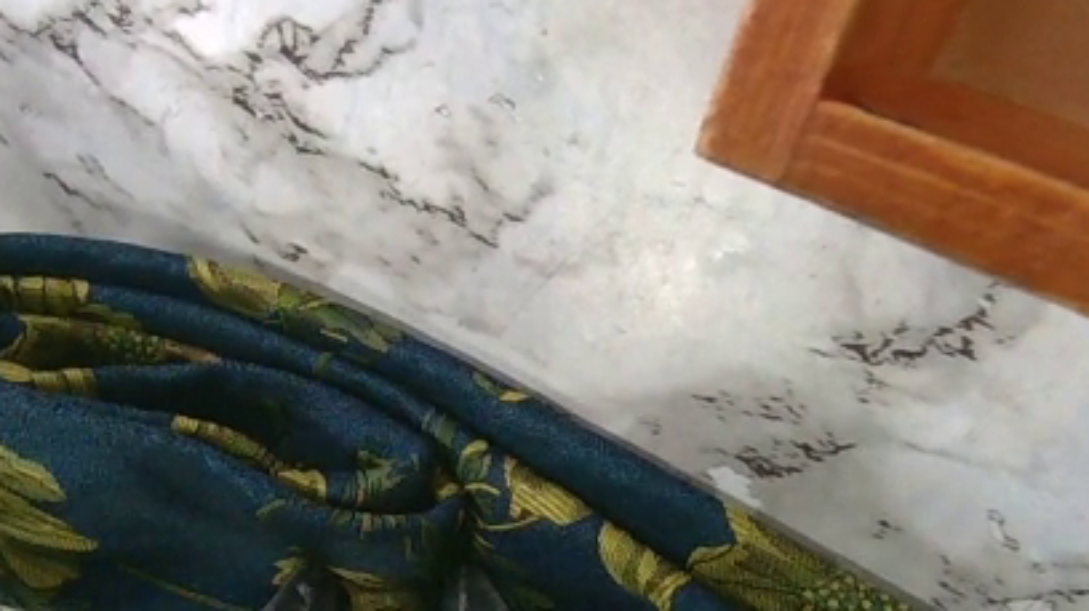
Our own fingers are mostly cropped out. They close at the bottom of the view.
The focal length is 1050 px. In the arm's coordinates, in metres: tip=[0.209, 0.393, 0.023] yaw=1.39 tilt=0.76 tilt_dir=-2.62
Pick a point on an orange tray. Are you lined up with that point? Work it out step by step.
Orange tray: at (970, 156)
Where the gripper would land if lowered vertically: (402, 590)
Offset right in the picture ≈ 0.070 m
Offset up in the picture ≈ 0.061 m
Picture right, in the arm's axes = (cos(yaw), sin(yaw)) = (cos(1.39), sin(1.39)) = (0.180, 0.984)
Picture up, in the arm's axes = (-sin(yaw), cos(yaw)) = (-0.984, 0.180)
Move = offset right × picture right + offset up × picture up = 0.070 × (0.180, 0.984) + 0.061 × (-0.984, 0.180) = (-0.047, 0.080) m
Target = tip + move = (0.209, 0.393) + (-0.047, 0.080) = (0.162, 0.473) m
Length of the move = √((-0.047)² + 0.080²) = 0.093 m
Lined up (within 0.02 m)? 0.093 ≥ 0.02, so no
